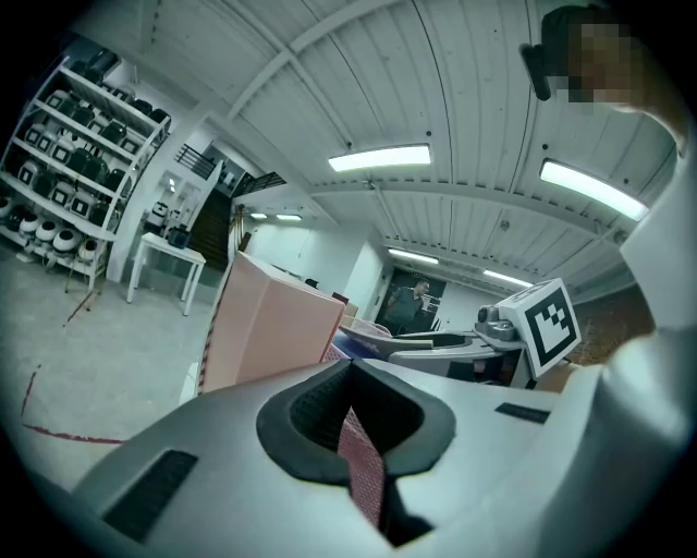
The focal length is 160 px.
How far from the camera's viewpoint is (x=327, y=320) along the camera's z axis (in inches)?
4.37

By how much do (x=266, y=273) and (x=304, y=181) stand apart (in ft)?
11.640

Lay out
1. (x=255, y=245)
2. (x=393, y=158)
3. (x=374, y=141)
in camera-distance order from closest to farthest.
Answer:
(x=393, y=158) → (x=374, y=141) → (x=255, y=245)

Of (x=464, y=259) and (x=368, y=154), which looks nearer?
(x=368, y=154)

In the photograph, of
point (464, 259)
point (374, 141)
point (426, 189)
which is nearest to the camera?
point (374, 141)

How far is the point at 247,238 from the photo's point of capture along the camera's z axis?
3.955 meters

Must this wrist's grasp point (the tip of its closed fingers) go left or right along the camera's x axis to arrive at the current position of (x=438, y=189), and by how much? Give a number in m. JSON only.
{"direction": "right", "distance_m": 1.138}

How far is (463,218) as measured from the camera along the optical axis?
225.2 cm

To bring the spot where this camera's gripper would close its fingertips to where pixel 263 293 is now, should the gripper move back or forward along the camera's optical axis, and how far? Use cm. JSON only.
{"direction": "back", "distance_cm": 2.8}

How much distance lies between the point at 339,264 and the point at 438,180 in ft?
8.439

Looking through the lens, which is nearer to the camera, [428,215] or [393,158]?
[393,158]

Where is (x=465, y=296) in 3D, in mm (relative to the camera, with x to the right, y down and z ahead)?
(3302, 534, 4106)

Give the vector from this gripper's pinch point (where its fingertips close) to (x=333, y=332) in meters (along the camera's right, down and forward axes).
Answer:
(-0.020, -0.013, 0.007)

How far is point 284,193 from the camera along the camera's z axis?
12.529 feet

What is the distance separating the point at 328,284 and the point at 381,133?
2.982m

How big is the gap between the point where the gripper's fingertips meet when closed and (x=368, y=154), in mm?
1888

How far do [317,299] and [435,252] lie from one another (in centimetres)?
400.5

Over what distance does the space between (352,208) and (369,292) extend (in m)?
2.257

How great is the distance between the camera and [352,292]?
12.391 ft

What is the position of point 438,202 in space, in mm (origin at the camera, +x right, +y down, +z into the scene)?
(1352, -1162, 2199)

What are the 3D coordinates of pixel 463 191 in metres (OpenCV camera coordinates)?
(1.402, -1.074, 1.650)

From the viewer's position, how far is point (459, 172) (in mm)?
1546

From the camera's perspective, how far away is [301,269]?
13.661ft

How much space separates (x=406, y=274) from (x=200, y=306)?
5038 millimetres

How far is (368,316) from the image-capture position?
4692 mm

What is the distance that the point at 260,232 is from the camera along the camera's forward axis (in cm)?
536.4

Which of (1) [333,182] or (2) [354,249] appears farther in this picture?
(2) [354,249]
